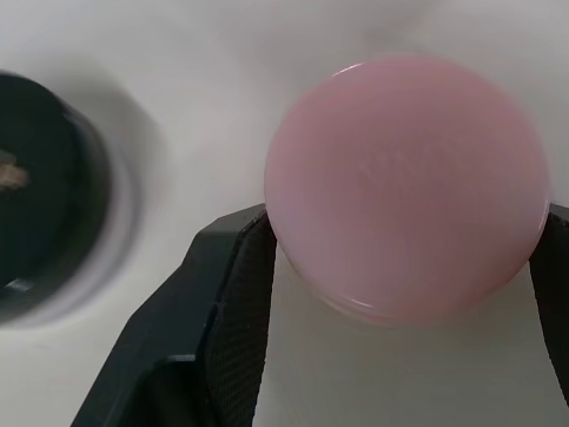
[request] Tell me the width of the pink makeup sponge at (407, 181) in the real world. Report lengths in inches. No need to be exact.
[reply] 2 inches
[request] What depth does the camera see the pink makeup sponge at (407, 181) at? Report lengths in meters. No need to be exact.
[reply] 0.08 meters
